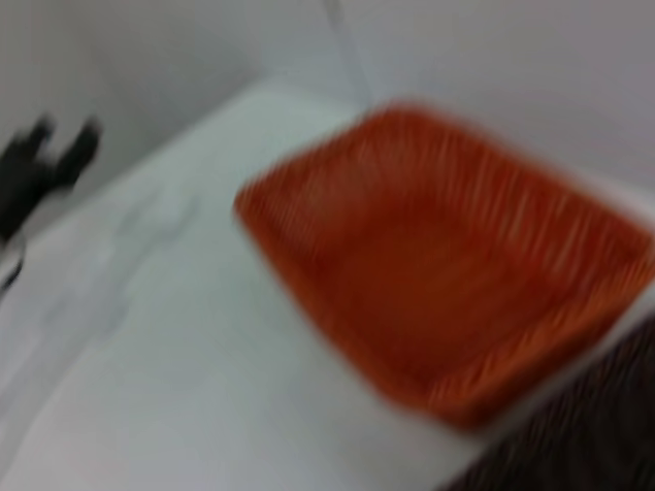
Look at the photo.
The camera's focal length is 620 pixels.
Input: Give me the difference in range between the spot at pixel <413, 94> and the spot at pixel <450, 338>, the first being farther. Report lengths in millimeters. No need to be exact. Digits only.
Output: 204
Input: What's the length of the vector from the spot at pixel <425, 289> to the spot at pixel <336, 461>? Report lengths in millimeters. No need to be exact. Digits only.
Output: 160
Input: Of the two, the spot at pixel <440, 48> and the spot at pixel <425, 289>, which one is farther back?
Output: spot at pixel <440, 48>
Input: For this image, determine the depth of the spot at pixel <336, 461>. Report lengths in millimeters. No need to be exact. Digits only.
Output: 438
